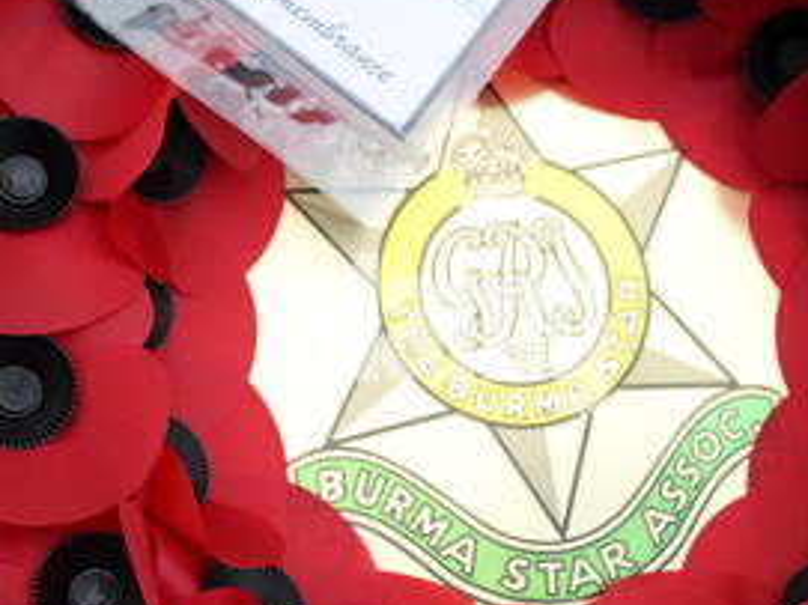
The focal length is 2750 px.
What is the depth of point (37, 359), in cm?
71.7
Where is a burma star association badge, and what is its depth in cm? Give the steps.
Pixel: (523, 353)
Edge pixels: (278, 418), (773, 293)
Apparent size = √((773 - 278)² + (418 - 293)²) = 511 px
True size ≈ 14.6 cm
Distance from the camera = focal length · true size / apparent size = 2750 · 14.6 / 511 = 78.6 cm
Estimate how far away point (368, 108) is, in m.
0.758
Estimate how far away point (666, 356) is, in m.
0.793
